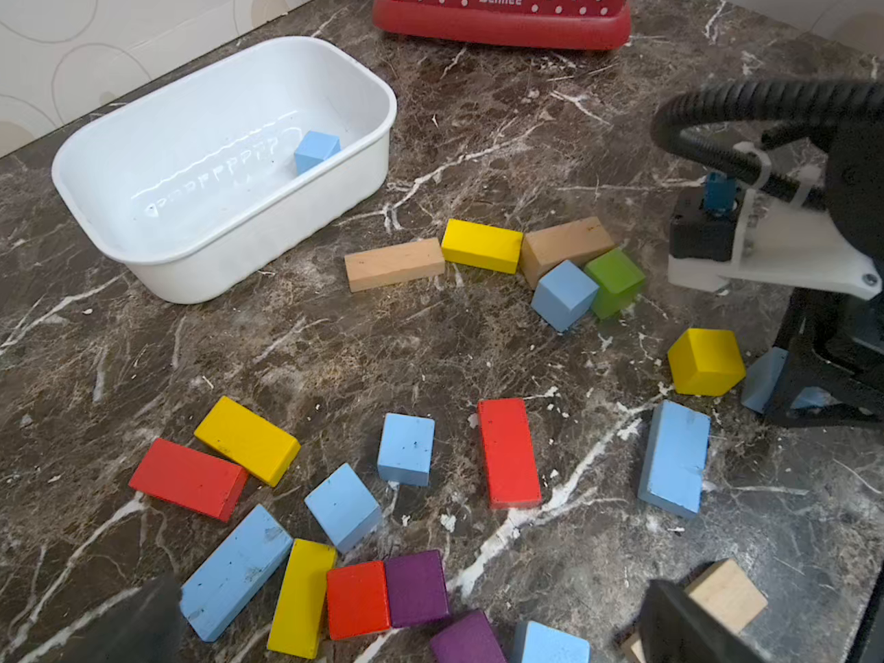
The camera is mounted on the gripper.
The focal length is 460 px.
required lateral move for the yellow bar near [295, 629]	Left.
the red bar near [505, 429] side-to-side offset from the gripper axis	0.06 m to the right.
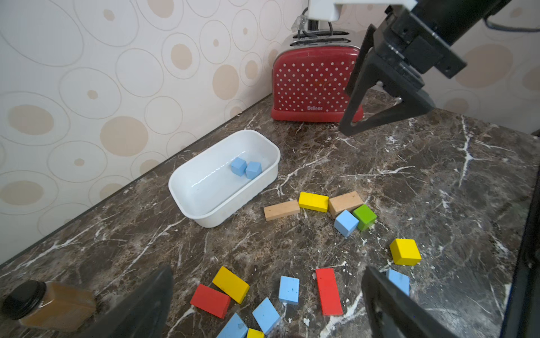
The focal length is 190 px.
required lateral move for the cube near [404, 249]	Right.
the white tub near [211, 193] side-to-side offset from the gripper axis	0.14 m to the left.
